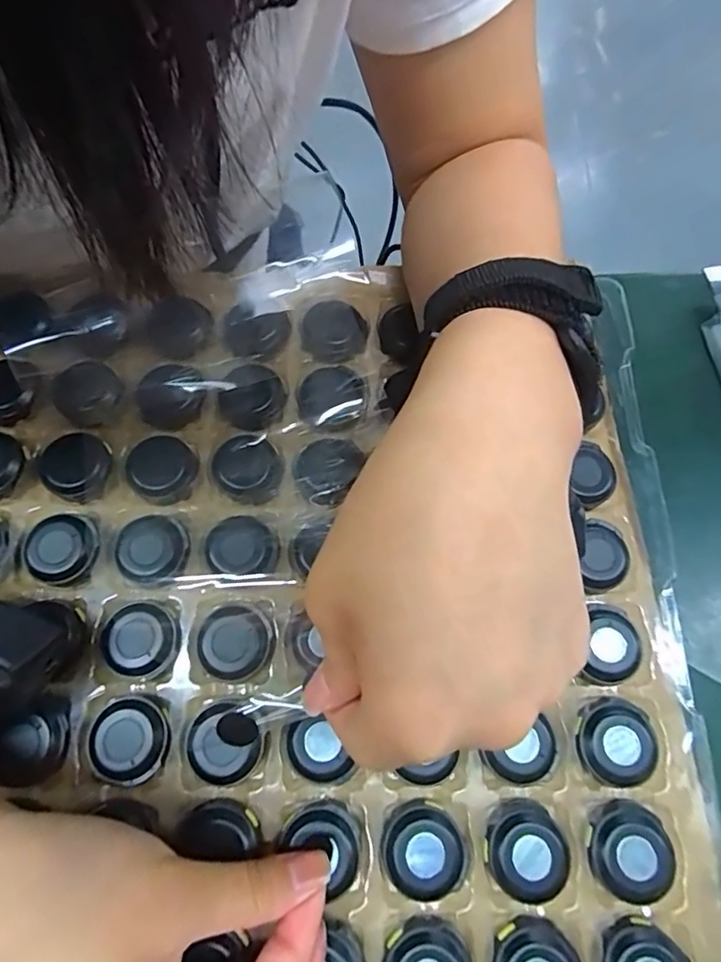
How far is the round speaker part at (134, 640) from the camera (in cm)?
21.3
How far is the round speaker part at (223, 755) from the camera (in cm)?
20.3
